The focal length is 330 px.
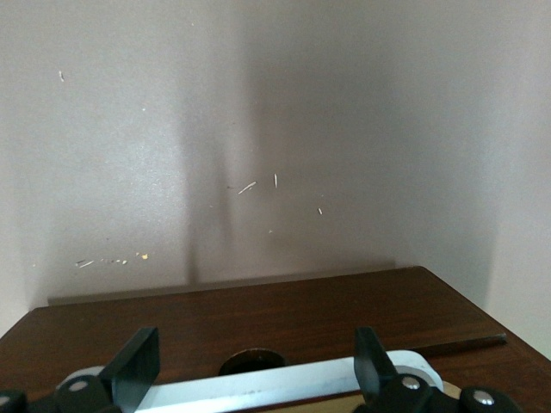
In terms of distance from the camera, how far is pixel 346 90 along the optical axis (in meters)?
0.265

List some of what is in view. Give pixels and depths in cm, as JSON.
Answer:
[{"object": "white bar handle", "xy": [284, 382], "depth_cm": 13.6}]

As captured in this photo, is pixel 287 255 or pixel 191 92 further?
pixel 287 255

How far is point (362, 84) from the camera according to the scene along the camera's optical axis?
26.5cm

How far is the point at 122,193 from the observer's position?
0.256 metres

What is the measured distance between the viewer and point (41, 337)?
0.743ft

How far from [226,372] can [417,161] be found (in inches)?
8.90

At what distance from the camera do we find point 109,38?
0.749 ft

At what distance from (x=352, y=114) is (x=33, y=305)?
301 mm

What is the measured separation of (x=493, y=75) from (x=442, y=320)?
21.0cm

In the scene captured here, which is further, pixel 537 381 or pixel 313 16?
pixel 313 16

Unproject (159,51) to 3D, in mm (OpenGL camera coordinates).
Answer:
(-84, 113, -235)

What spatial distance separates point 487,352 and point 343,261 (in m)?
0.129

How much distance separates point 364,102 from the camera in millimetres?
270

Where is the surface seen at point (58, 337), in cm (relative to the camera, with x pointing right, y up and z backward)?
(-15.0, -8.7, -22.6)

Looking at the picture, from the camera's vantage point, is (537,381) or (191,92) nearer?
(537,381)

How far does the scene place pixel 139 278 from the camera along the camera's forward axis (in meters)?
0.276

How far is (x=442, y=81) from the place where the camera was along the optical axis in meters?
0.275
